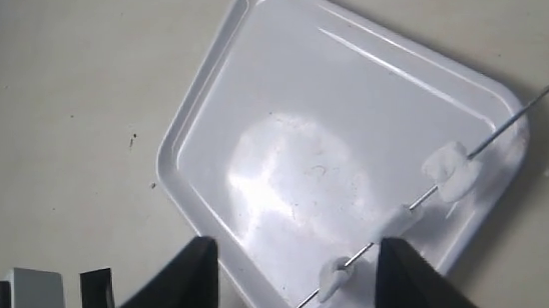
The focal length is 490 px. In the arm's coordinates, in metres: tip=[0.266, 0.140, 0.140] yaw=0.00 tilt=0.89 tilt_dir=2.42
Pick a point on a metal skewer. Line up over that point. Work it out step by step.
Metal skewer: at (548, 89)
Going straight down, the gripper lands at: (518, 257)
Offset right in the picture: about 0.018 m
Offset up in the picture: about 0.079 m
Picture right, in the arm's axes = (cos(yaw), sin(yaw)) = (cos(0.00), sin(0.00)) = (1.000, 0.000)
Picture up, in the arm's axes = (-sin(yaw), cos(yaw)) = (0.000, 1.000)
Move = offset right * picture right + offset up * picture up = 0.018 * (1.000, 0.000) + 0.079 * (0.000, 1.000) = (0.018, 0.079) m
Target = tip + move = (0.266, 0.140) + (0.018, 0.079) = (0.284, 0.219) m
Distance to move = sqrt(0.018^2 + 0.079^2) = 0.081 m
Already lined up (within 0.02 m)? 0.081 >= 0.02, so no
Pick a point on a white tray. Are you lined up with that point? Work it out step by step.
White tray: at (315, 112)
Going straight down, the gripper lands at: (518, 257)
Offset right in the picture: about -0.124 m
Offset up in the picture: about 0.088 m
Picture right, in the arm's axes = (cos(yaw), sin(yaw)) = (cos(0.00), sin(0.00)) = (1.000, 0.000)
Picture up, in the arm's axes = (-sin(yaw), cos(yaw)) = (0.000, 1.000)
Move = offset right * picture right + offset up * picture up = -0.124 * (1.000, 0.000) + 0.088 * (0.000, 1.000) = (-0.124, 0.088) m
Target = tip + move = (0.266, 0.140) + (-0.124, 0.088) = (0.142, 0.228) m
Distance to move = sqrt((-0.124)^2 + 0.088^2) = 0.152 m
Lined up (within 0.02 m)? 0.152 >= 0.02, so no
